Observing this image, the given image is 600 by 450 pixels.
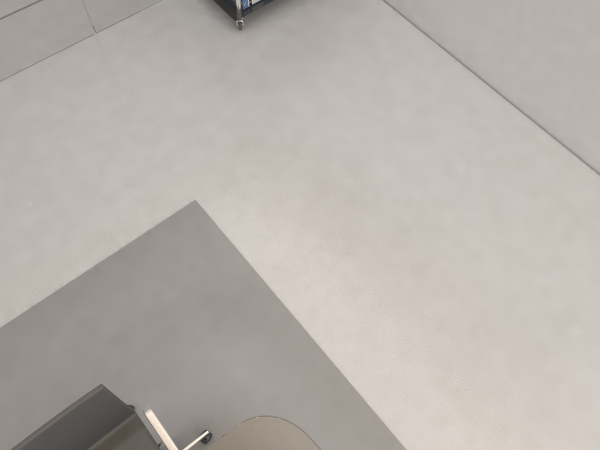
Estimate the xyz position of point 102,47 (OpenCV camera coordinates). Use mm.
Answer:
(-1381, -1237, 3628)

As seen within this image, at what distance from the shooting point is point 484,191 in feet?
10.5

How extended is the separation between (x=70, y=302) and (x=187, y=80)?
64.6 inches

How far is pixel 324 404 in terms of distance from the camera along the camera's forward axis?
2.61m

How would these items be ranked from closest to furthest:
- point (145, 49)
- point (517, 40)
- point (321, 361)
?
point (321, 361)
point (517, 40)
point (145, 49)

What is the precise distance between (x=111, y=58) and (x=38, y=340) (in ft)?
6.42

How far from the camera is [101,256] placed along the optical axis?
2928mm

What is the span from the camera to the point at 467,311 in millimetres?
2863

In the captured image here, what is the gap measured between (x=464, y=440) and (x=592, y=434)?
2.14 feet

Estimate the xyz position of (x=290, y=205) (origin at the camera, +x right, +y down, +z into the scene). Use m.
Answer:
(-0.06, -0.11, 3.12)

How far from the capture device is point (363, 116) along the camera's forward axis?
3441 millimetres

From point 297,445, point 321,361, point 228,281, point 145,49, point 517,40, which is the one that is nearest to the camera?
point 297,445

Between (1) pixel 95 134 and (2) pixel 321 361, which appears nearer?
(2) pixel 321 361

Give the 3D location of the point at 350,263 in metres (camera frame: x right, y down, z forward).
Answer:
(0.29, 0.22, 2.97)

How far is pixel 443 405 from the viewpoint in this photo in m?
2.64

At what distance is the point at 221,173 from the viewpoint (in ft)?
10.5

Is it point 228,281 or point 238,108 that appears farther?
point 238,108

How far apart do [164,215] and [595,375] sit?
2518 mm

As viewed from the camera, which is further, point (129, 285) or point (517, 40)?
point (517, 40)

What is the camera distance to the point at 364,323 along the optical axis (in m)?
2.81

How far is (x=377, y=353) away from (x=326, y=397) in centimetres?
35

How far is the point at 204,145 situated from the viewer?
130 inches

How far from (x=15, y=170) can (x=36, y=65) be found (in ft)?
2.75
